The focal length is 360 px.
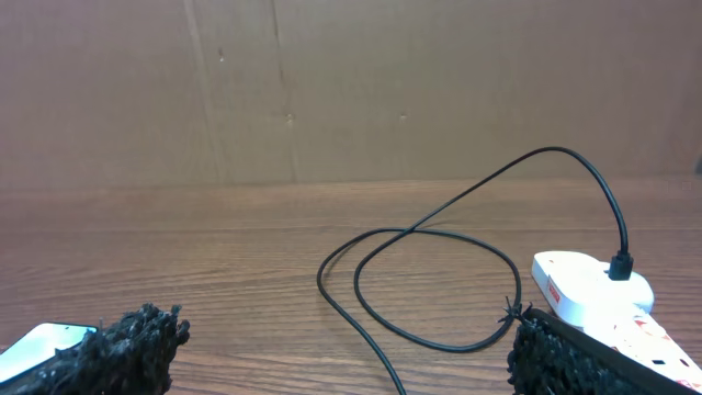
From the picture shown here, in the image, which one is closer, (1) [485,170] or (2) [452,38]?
(2) [452,38]

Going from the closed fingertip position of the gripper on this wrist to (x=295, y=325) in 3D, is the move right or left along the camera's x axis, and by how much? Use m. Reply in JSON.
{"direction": "left", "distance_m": 0.050}

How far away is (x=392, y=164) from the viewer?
622 millimetres

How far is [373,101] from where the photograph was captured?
1.908 feet

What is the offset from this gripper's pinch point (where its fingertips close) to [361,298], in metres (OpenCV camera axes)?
(0.014, 0.071, 0.271)

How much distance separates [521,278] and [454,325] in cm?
10.7

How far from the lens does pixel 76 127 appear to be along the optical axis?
2.147ft

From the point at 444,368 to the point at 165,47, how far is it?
61.3 cm

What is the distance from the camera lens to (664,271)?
37.1 cm

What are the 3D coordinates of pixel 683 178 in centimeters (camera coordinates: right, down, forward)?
(53.3, -2.8, 55.9)

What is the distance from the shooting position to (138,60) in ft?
1.942

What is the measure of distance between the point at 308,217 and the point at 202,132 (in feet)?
0.882

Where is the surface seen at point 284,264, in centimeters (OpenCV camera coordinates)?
(-7.6, 8.4, 43.1)

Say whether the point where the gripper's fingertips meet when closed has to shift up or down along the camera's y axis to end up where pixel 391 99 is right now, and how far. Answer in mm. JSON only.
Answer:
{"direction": "up", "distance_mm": 192}

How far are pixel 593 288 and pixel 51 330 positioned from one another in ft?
1.620

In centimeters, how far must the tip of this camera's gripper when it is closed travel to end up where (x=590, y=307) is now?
26.5

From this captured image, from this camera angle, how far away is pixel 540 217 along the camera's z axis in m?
0.485

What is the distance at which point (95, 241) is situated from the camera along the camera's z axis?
514 millimetres

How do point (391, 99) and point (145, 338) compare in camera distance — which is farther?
point (391, 99)

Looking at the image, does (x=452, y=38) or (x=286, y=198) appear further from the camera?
(x=286, y=198)

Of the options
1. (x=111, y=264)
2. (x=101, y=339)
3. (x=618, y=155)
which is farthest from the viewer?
(x=618, y=155)

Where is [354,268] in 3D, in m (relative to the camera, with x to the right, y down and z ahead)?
(0.008, 0.085, 0.416)

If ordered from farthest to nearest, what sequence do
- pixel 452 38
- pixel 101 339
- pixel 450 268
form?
pixel 452 38 → pixel 450 268 → pixel 101 339

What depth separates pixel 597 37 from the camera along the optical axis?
1.676ft

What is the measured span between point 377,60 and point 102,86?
0.480 metres

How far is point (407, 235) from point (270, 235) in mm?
189

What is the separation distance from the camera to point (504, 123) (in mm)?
575
